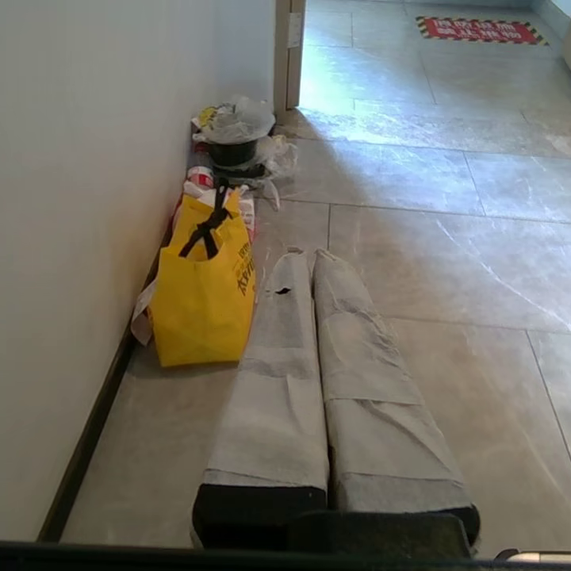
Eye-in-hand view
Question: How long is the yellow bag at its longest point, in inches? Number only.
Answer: 11.8

